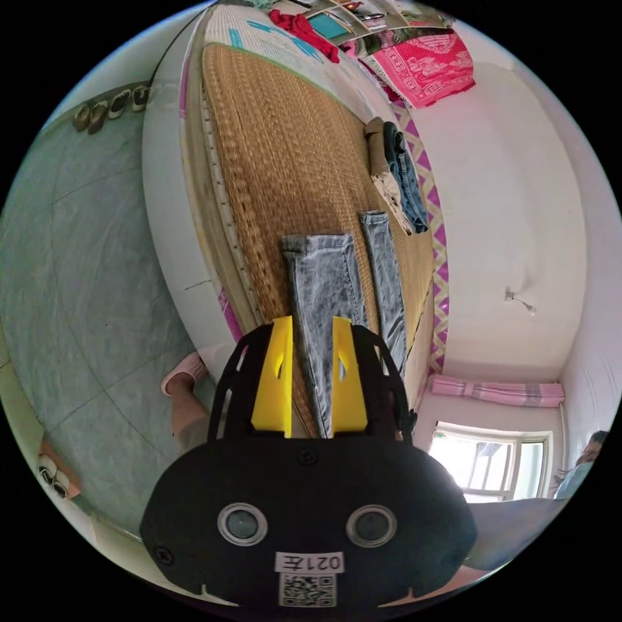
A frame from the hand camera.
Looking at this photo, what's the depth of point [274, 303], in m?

Depth: 0.21 metres.

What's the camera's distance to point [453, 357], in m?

2.22 metres, roughly.

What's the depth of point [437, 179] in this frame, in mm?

1376 millimetres, roughly.

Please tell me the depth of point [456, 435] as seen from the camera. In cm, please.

It's about 163 centimetres away.

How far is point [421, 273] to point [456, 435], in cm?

Looks like 223 centimetres.

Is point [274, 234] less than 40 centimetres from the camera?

yes

